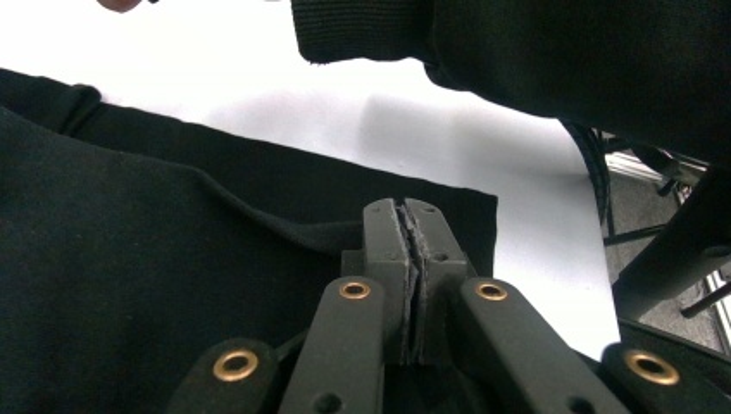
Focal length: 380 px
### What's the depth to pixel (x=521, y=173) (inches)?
9.1 inches

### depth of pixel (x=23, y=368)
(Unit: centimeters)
13.5 centimeters

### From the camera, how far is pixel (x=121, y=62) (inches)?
9.2 inches

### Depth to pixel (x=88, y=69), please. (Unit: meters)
0.226 meters

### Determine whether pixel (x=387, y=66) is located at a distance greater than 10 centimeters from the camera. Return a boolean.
true

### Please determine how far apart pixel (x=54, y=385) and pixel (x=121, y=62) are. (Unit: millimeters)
189 millimeters

